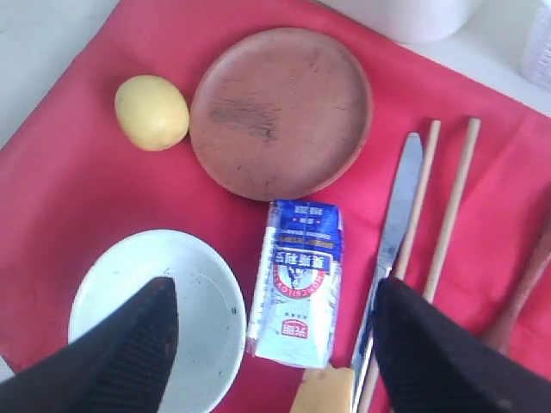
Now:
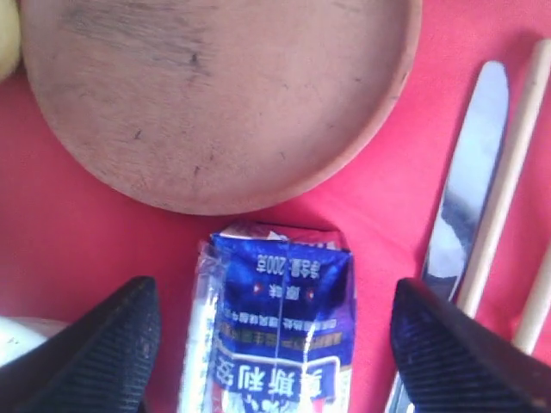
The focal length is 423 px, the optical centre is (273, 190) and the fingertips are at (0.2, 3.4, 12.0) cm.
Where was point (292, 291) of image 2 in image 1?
[310, 220]
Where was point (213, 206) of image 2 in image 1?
[275, 197]
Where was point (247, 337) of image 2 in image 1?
[289, 240]
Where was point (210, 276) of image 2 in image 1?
[274, 214]
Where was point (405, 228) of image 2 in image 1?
[372, 213]
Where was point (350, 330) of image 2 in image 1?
[337, 244]
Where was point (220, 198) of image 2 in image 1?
[279, 193]
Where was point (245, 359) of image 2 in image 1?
[288, 250]
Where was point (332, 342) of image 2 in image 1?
[329, 246]
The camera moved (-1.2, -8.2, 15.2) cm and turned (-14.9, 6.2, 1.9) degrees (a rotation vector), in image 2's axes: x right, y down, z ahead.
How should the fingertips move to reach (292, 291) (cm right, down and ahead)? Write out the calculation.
Same point in image 1: (310, 220)
Lens distortion: small
Without the rotation = (310, 220) rotated by (14.9, -6.2, -1.9) degrees = (263, 108)
Parallax in y = 108 − 291 = -183 px
Pixels from centre = 108 − 190 = -82 px
Depth = (focal length × move down − pixels from centre × move ahead) / parallax = (423 × (-8.2) − (-82) × 15.2) / (-183) = (-3468.6 − (-1246.4)) / (-183) = -2222.2 / (-183) = 12.1 cm
Right of the camera = (x − centre x) × depth / focal length = (292 − 273) × 12.1 / 423 = 0.5 cm
Down from the camera = (y − centre y) × depth / focal length = (291 − 190) × 12.1 / 423 = 2.9 cm
From the fingertips = (right, down, depth) − fingertips = (0.5, 2.9, 12.1) − (0.2, 3.4, 12.0) = (0.3, -0.5, 0.1) cm
Between the fingers? yes
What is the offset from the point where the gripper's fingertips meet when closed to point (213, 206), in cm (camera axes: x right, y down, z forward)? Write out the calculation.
Same point in image 1: (275, 197)
Lens distortion: small
Without the rotation = (275, 197) rotated by (14.9, -6.2, -1.9) degrees = (227, 85)
Parallax in y = 85 − 206 = -121 px
Pixels from centre = 85 − 190 = -105 px
Depth = (focal length × move down − pixels from centre × move ahead) / parallax = (423 × (-8.2) − (-105) × 15.2) / (-121) = (-3468.6 − (-1596)) / (-121) = -1872.6 / (-121) = 15.5 cm
Right of the camera = (x − centre x) × depth / focal length = (213 − 273) × 15.5 / 423 = -2.2 cm
Down from the camera = (y − centre y) × depth / focal length = (206 − 190) × 15.5 / 423 = 0.6 cm
From the fingertips = (right, down, depth) − fingertips = (-2.2, 0.6, 15.5) − (0.2, 3.4, 12.0) = (-2.4, -2.8, 3.5) cm
Between the fingers? no
